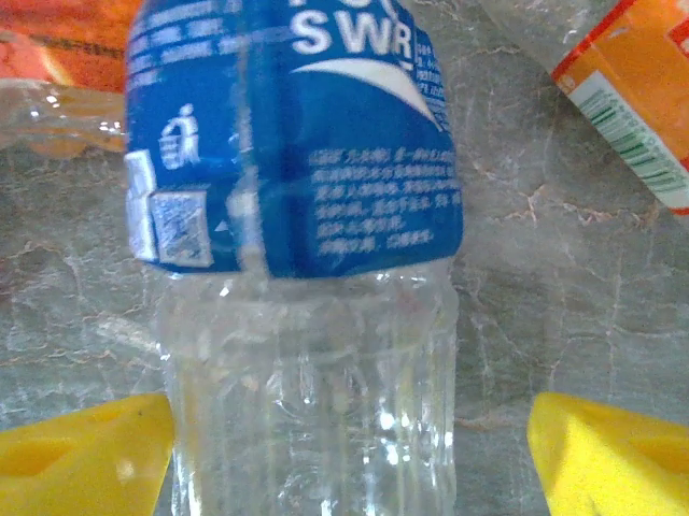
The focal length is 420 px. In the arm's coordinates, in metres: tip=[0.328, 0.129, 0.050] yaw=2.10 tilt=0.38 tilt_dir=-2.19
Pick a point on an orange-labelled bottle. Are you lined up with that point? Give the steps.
Orange-labelled bottle: at (636, 98)
Where the gripper would land: (368, 360)
Error right in the image: about 0.054 m
Error up in the image: about 0.065 m
Image right, in the arm's axes = (cos(yaw), sin(yaw)) = (cos(2.10), sin(2.10)) = (-0.505, 0.863)
Image up, in the arm's axes = (-sin(yaw), cos(yaw)) = (-0.863, -0.505)
Move = error right * image right + error up * image up = 0.054 * (-0.505, 0.863) + 0.065 * (-0.863, -0.505) = (-0.083, 0.014) m
Goal = tip + move = (0.328, 0.129) + (-0.083, 0.014) = (0.245, 0.143) m
Distance to move = sqrt((-0.083)^2 + 0.014^2) = 0.084 m
Lined up (within 0.02 m)? 0.084 >= 0.02, so no
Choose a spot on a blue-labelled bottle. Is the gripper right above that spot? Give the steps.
Blue-labelled bottle: at (301, 216)
Where the gripper would land: (368, 360)
Error right in the image: about -0.003 m
Error up in the image: about 0.043 m
Image right, in the arm's axes = (cos(yaw), sin(yaw)) = (cos(2.10), sin(2.10)) = (-0.505, 0.863)
Image up, in the arm's axes = (-sin(yaw), cos(yaw)) = (-0.863, -0.505)
Move = error right * image right + error up * image up = -0.003 * (-0.505, 0.863) + 0.043 * (-0.863, -0.505) = (-0.036, -0.024) m
Goal = tip + move = (0.328, 0.129) + (-0.036, -0.024) = (0.292, 0.105) m
Distance to move = sqrt((-0.036)^2 + (-0.024)^2) = 0.043 m
Lined up (within 0.02 m)? 0.043 >= 0.02, so no
